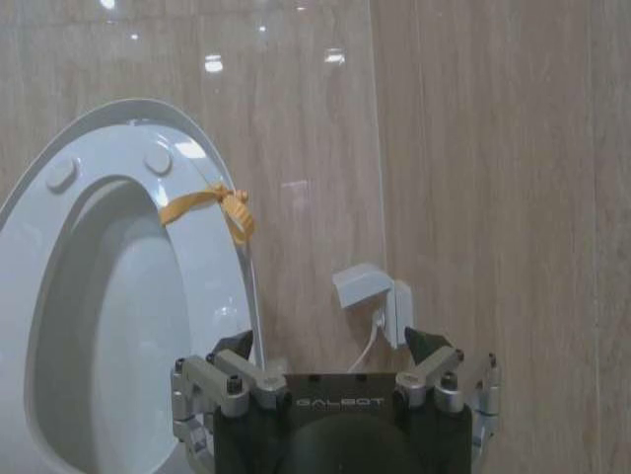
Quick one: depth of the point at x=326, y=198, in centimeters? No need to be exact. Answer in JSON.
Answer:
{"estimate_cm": 75}
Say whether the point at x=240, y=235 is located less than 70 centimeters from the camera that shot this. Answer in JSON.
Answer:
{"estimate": true}
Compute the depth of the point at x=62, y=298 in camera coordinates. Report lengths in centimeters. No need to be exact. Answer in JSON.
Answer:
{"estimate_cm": 44}
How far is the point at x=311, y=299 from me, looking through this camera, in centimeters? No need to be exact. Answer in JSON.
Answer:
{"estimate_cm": 74}
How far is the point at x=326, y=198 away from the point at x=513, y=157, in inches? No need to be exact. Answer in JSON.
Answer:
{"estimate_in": 17}
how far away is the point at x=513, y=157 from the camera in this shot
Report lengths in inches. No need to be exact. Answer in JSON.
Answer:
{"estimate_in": 15}
